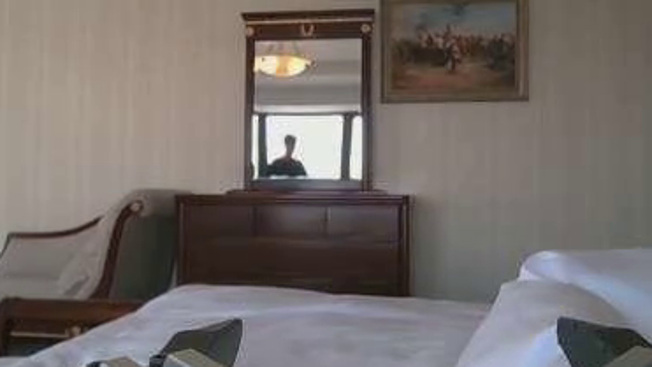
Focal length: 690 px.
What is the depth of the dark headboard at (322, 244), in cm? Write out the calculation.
True span ≈ 113.1 cm
Opposite edges: (178, 244), (408, 244)
Apparent span = 408 − 178 = 230 px
Depth = focal length × true span / apparent span = 690 × 113.1 / 230 = 339.3 cm
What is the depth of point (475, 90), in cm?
374.2
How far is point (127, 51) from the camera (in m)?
3.97
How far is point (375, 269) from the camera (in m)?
3.30
